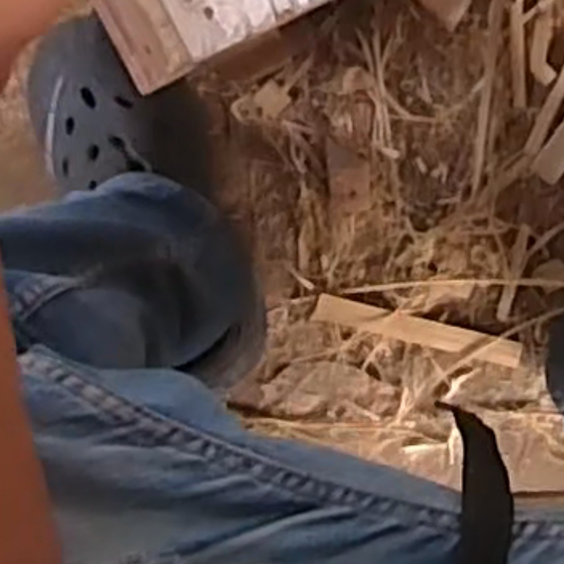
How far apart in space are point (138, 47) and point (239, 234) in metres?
0.273

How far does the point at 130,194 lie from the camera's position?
684mm

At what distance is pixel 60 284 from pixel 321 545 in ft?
0.630

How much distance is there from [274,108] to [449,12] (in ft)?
1.043

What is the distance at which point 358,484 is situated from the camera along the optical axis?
0.425 m

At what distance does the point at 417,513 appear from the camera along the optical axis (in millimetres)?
425

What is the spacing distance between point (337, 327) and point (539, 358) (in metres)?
0.161

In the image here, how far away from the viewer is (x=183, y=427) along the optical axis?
40.2 cm

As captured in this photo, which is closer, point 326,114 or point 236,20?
point 236,20

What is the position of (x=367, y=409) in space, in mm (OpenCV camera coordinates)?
(68, 101, 804)

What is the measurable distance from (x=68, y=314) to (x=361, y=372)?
33.5cm

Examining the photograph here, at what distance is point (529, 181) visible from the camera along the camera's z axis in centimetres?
77.2

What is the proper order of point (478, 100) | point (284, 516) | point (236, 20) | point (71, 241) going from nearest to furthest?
1. point (284, 516)
2. point (236, 20)
3. point (71, 241)
4. point (478, 100)

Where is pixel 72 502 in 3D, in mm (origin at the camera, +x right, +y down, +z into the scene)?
(-72, 77, 369)

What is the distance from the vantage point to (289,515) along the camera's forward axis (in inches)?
15.95

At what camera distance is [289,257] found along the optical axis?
2.606ft

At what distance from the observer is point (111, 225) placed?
59.1 centimetres

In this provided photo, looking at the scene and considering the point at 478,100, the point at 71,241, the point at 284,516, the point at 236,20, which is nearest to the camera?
the point at 284,516

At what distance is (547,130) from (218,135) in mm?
250

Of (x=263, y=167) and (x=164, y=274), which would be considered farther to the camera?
(x=263, y=167)

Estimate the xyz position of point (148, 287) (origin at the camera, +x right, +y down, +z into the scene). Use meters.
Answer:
(-0.077, 0.003, 0.611)

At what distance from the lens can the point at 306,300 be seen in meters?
0.798
